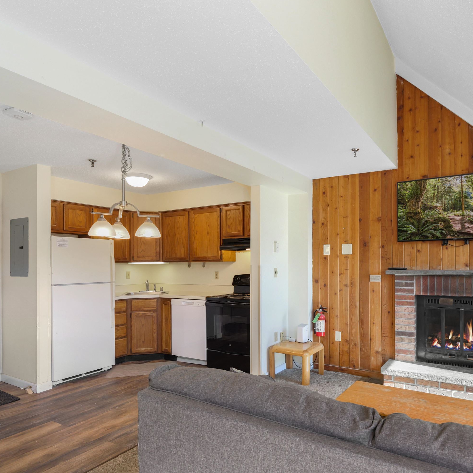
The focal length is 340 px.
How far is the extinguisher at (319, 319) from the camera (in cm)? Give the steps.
Edge pixels: (320, 306), (319, 336)
Actual size ≈ 37.3 cm
Size in the image = sqrt((320 - 319)^2 + (336 - 306)^2) = 30 px
Depth = focal length * actual size / size in the image = 340 * 37.3 / 30 = 422.7 cm
